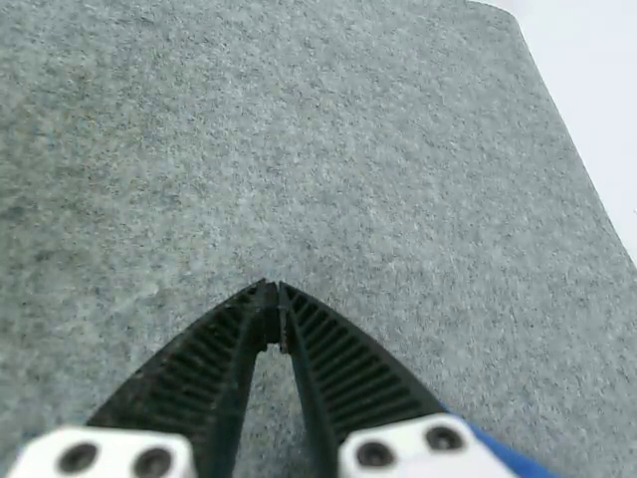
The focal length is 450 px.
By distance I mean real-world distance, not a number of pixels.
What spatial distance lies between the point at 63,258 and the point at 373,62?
0.237 m

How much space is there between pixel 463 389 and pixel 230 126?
0.579 ft

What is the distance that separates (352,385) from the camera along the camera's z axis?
0.092 metres

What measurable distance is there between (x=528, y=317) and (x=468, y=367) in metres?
0.061

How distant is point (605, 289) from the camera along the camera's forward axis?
30.7 centimetres

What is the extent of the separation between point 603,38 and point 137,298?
16.88 inches

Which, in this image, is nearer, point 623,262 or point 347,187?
point 347,187

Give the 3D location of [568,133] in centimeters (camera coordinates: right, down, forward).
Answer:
(22.0, -8.4, 38.9)

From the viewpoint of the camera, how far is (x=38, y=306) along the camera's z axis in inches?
6.34

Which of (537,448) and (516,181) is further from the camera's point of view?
(516,181)

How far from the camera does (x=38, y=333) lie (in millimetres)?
157

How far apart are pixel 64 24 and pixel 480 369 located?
0.269 meters

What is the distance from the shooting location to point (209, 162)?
221 mm

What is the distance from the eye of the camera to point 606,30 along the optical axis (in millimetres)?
387

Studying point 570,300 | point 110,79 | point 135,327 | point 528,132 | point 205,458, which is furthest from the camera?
point 528,132

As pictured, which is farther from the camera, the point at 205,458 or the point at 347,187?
the point at 347,187

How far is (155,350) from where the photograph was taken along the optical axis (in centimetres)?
17.1

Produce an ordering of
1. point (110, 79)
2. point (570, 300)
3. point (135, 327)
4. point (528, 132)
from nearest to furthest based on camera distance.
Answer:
point (135, 327)
point (110, 79)
point (570, 300)
point (528, 132)

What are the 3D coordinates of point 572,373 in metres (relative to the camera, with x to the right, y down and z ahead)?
(0.147, 0.080, 0.257)

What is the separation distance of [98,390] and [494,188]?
26.2cm

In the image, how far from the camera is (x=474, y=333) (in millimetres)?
241

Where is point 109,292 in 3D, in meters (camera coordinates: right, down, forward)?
(-0.077, 0.023, 0.173)

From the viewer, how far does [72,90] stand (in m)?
0.207
